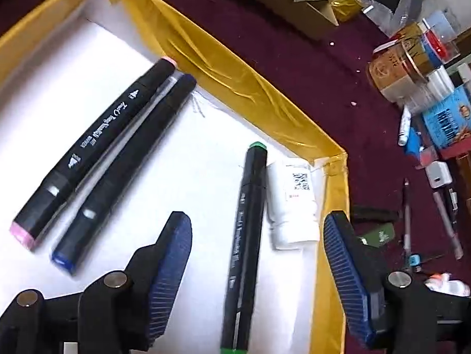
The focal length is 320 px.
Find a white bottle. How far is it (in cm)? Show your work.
Position in the image: (291, 197)
Edge pixels: (284, 158), (298, 248)
Span in pixels = √((298 - 284)² + (248 - 158)²) = 91 px
Physical span ≈ 6.2 cm
Depth = focal length · physical span / span in pixels = 320 · 6.2 / 91 = 21.8 cm
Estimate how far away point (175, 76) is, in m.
0.204
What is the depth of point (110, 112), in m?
0.152
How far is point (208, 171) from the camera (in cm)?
19.5
